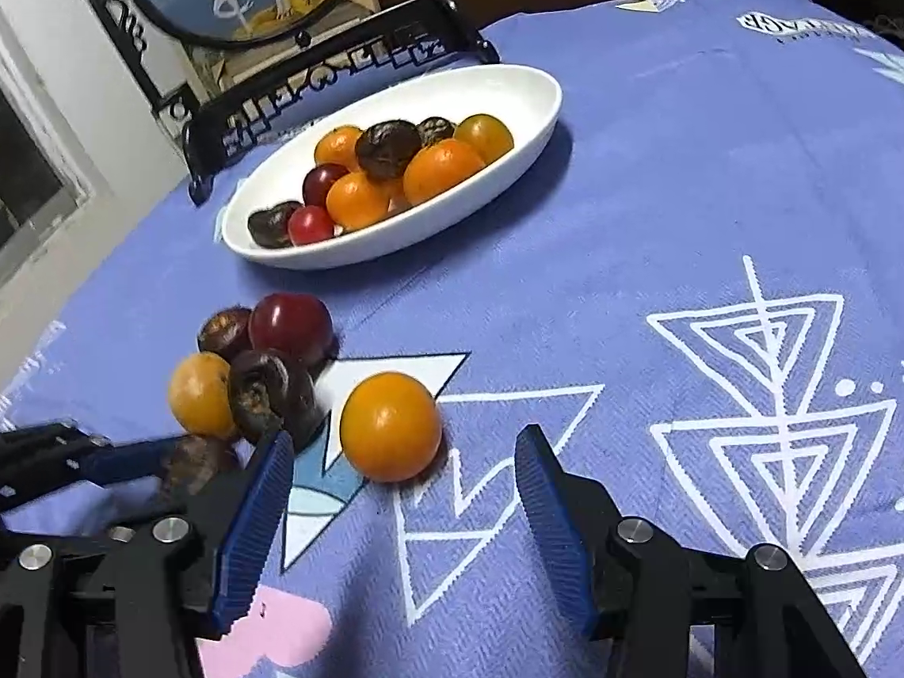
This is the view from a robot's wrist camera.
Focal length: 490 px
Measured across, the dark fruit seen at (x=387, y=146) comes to 31 mm.
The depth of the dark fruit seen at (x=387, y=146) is 256 mm.
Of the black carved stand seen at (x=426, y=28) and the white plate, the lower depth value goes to the white plate.
